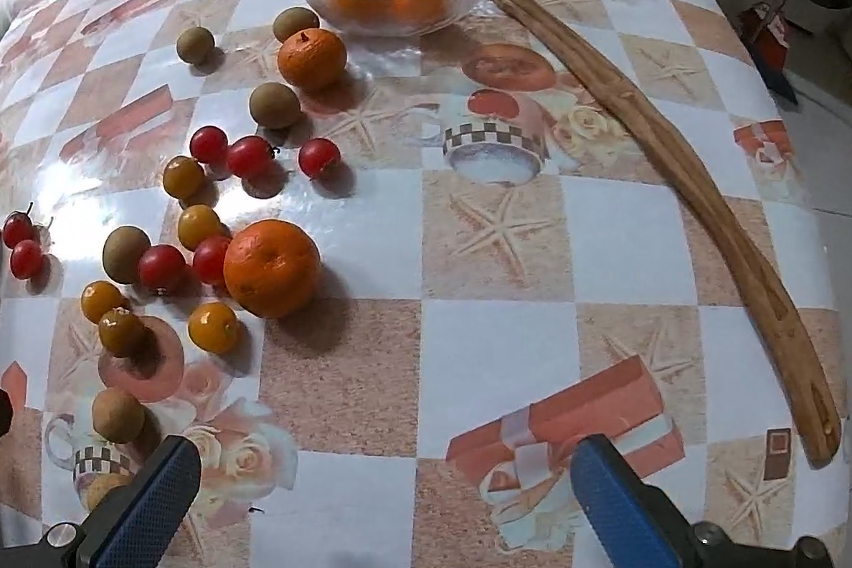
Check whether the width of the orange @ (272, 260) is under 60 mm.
yes
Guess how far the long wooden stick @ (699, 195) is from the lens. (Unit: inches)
about 6.7 in
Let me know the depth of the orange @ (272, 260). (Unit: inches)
about 6.3 in
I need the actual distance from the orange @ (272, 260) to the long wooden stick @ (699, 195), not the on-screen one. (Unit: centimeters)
about 20.1 cm
